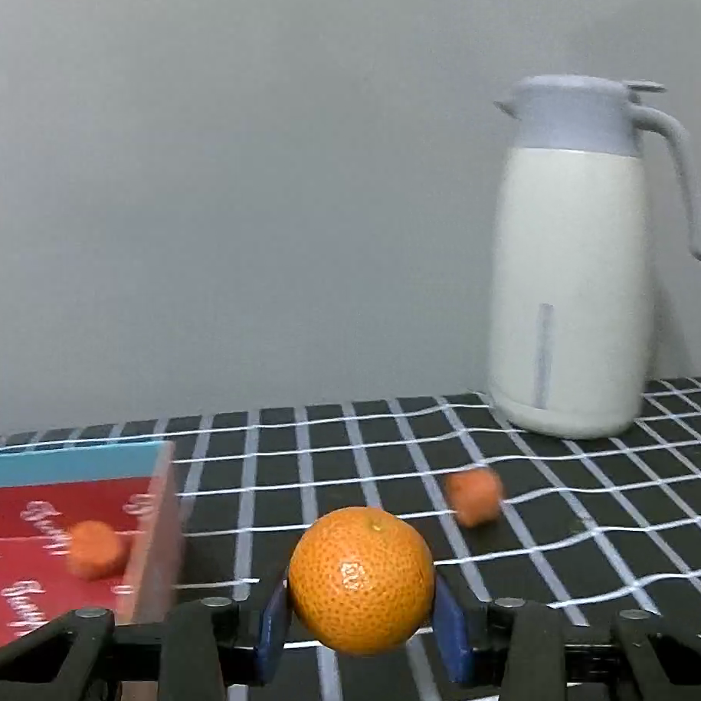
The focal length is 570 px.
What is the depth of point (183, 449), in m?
0.41
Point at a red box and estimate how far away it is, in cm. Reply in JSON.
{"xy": [4, 546], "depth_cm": 29.2}
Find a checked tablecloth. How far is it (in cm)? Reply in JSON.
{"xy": [632, 561], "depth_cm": 27.2}
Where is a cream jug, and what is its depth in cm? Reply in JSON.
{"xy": [574, 293], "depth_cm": 35.6}
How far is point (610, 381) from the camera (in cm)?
38.0
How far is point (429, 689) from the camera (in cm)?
21.4
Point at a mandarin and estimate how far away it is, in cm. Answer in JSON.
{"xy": [361, 579], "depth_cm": 12.1}
